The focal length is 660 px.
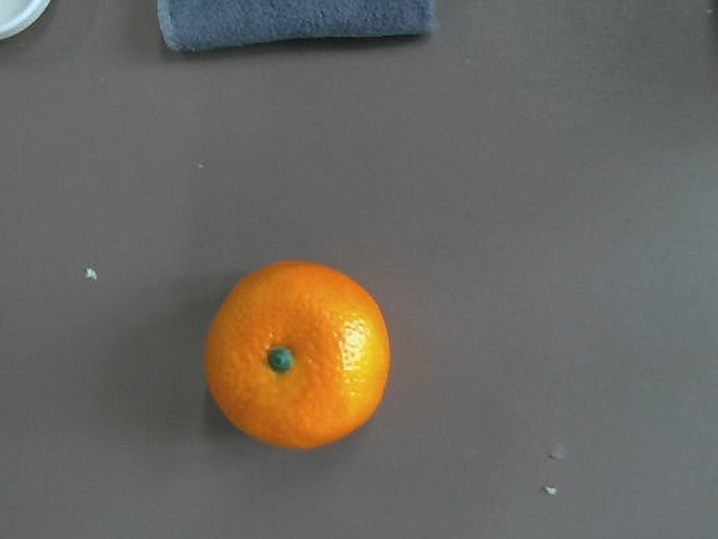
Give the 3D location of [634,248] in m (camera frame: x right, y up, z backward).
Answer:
(0.116, 0.009, -0.277)

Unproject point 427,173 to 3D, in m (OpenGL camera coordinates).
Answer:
(0.030, 0.042, -0.289)

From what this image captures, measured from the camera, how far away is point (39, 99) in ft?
1.025

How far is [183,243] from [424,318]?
0.114m

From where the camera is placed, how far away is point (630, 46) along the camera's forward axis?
0.285 meters

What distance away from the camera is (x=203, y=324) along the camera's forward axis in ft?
0.963

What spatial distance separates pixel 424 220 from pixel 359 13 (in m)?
0.094

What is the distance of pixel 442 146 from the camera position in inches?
11.40

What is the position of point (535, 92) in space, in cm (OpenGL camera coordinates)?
(7.7, 7.7, -28.7)

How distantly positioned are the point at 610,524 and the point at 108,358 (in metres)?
0.228

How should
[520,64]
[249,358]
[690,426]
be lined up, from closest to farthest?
[249,358] → [690,426] → [520,64]

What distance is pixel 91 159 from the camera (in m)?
0.307

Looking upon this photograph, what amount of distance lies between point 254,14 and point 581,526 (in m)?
0.259

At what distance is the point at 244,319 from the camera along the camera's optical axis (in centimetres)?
24.5

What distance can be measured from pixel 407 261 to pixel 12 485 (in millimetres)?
208

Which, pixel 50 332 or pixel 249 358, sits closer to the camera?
pixel 249 358

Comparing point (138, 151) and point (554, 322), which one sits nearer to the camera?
point (554, 322)

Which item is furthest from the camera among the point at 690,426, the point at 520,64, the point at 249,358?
the point at 520,64

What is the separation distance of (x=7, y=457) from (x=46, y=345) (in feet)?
0.178

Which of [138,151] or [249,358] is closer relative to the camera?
[249,358]

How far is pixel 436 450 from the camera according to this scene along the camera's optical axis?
27.8 centimetres

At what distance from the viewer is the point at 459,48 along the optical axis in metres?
0.293

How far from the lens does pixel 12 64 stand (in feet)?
1.036
